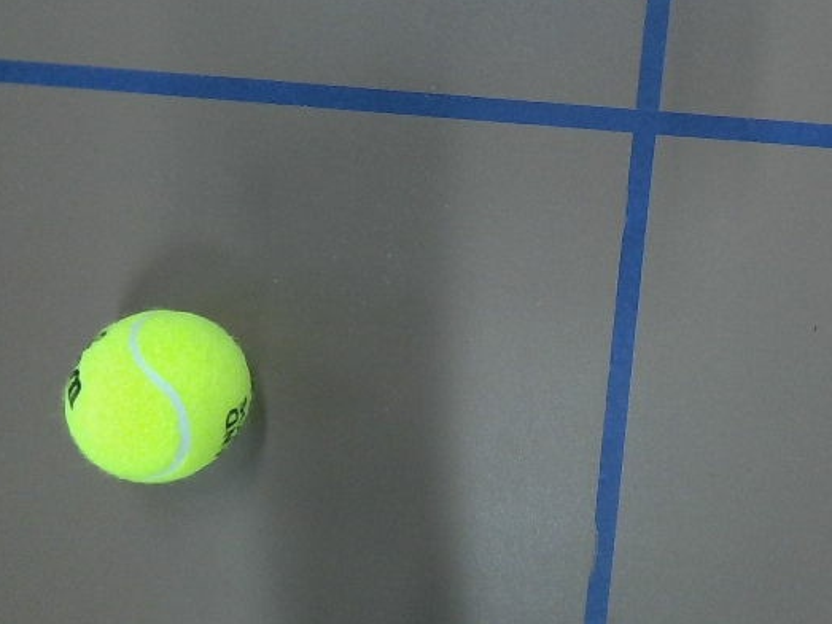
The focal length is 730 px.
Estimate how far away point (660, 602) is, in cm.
34.0
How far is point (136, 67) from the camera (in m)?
0.325
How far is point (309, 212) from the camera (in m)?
0.328
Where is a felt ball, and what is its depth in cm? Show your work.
Pixel: (158, 393)
Edges: (98, 336), (218, 456)
Apparent size = sqrt((218 - 98)^2 + (456 - 336)^2) = 170 px
Actual size: about 6.5 cm
Distance from the camera = focal length * actual size / apparent size = 730 * 6.5 / 170 = 27.9 cm
